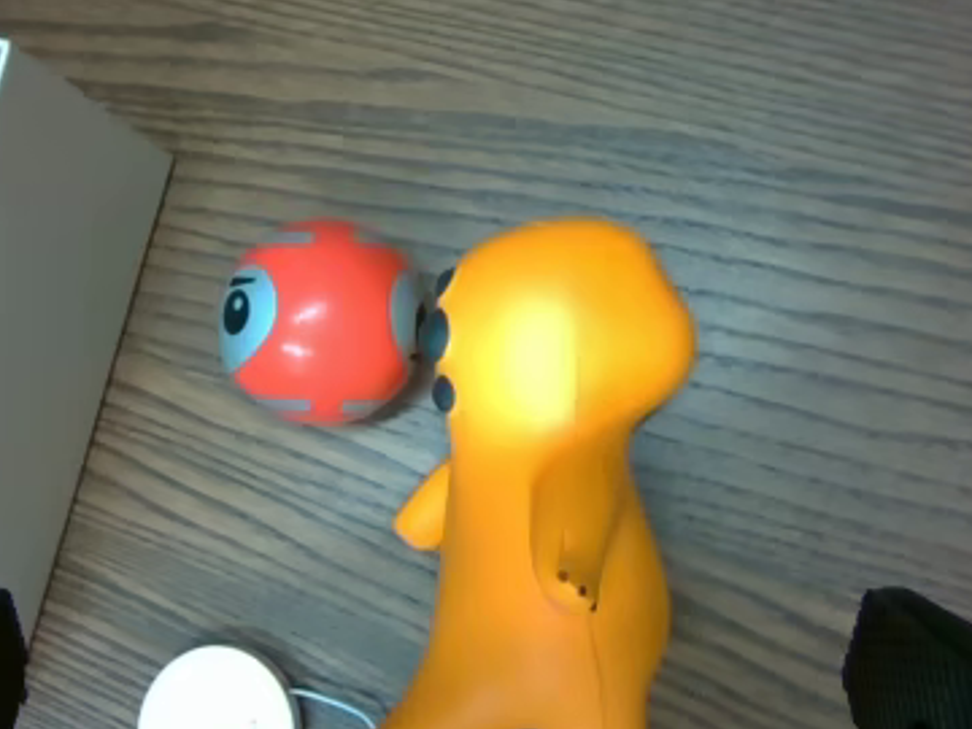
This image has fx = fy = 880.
Which half of a mirrored copy of this photo contains the red ball, right or left?
A: right
B: left
Answer: A
Seen from the wrist camera, should the robot steer its gripper left or right to approach the painted eye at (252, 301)?
A: right
B: left
Answer: B
To drag the painted eye away from the centre of the photo, which way should it be pulled, right or left?
A: left
B: right
Answer: A
Which side edge, right or left, could the red ball reach only after the longer sideways trip?
A: left
B: right
Answer: B
